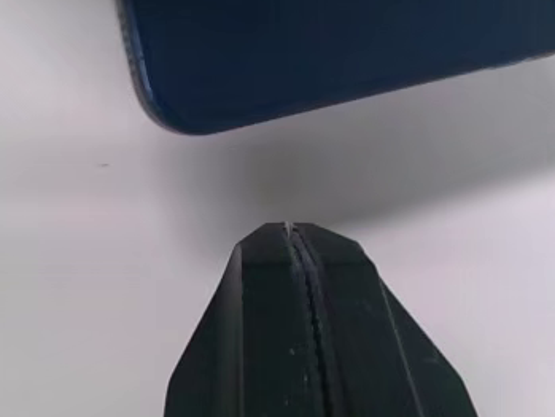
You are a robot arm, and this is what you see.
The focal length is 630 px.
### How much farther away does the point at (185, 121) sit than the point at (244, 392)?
0.050 meters.

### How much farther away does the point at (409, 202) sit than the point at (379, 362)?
0.116 meters.

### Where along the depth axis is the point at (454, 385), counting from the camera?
0.066 meters.

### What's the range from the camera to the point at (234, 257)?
0.081 meters.

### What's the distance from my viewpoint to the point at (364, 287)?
0.074 meters.

